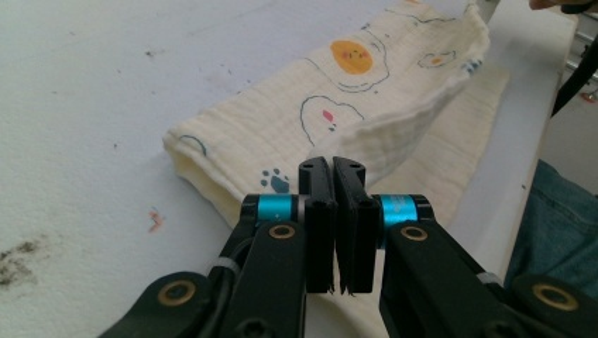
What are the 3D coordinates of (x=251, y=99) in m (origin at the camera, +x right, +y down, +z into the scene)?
(-0.031, -0.045, 0.197)

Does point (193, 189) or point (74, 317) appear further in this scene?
point (193, 189)

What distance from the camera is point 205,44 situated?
0.785 feet

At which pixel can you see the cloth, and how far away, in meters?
(395, 92), 0.241 meters

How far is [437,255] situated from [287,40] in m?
0.242

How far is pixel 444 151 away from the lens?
0.212 meters

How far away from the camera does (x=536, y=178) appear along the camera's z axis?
0.316 metres

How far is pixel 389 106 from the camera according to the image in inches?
8.97

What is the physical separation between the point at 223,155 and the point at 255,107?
0.167 ft

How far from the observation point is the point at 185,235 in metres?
0.143

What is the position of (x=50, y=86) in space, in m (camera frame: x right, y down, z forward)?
(-0.151, -0.050, 0.184)

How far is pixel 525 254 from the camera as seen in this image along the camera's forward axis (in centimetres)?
27.5

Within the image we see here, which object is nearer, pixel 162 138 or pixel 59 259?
pixel 59 259

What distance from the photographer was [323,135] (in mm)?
193

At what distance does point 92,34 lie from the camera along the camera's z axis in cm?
22.2

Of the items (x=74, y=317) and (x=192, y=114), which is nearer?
(x=74, y=317)

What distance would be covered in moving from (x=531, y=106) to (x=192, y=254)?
300 millimetres

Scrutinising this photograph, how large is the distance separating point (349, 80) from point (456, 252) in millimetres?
192
